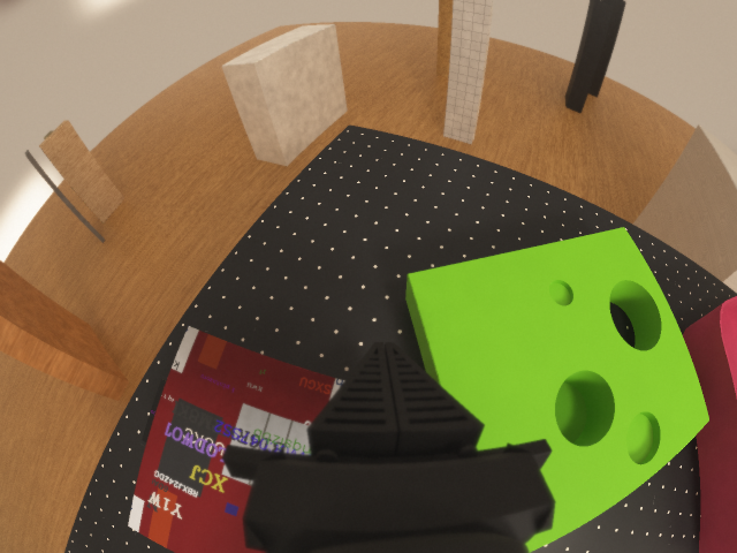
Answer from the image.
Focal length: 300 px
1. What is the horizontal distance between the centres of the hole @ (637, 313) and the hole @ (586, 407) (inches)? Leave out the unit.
2.9
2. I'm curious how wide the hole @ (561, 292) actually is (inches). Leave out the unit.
0.7
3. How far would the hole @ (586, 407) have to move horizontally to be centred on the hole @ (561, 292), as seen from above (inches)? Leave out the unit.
2.6
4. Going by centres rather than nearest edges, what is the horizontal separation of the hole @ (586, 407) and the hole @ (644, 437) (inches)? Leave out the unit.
1.9
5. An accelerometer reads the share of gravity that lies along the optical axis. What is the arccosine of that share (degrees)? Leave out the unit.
31
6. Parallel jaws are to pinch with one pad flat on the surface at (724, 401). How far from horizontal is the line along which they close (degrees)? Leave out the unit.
0
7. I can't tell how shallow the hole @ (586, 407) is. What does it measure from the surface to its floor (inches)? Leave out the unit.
1.1
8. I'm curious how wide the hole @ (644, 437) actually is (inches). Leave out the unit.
1.2
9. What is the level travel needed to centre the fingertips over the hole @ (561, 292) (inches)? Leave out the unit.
4.3
